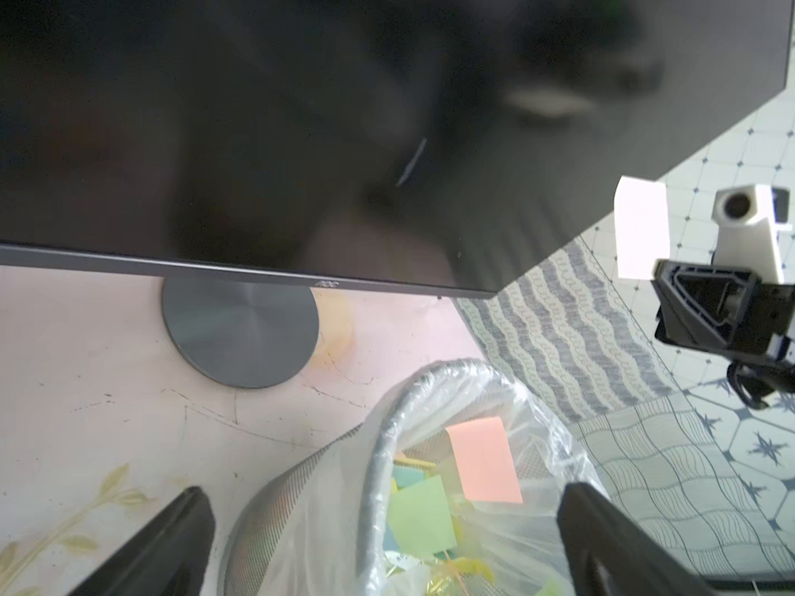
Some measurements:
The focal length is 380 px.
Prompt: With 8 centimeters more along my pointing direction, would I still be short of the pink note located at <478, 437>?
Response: Yes.

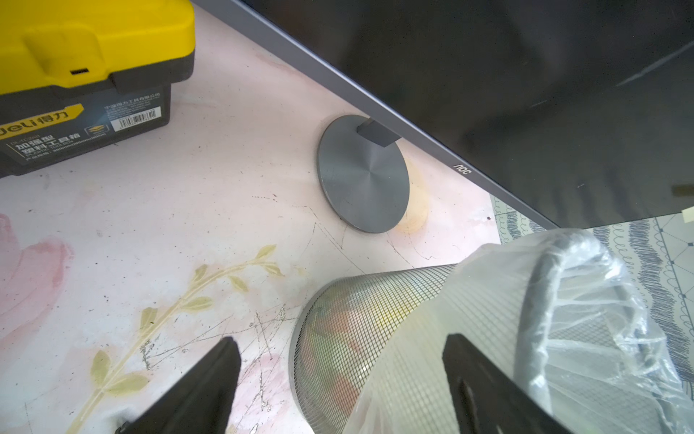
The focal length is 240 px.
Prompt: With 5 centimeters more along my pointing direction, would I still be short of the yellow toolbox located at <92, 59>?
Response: Yes.

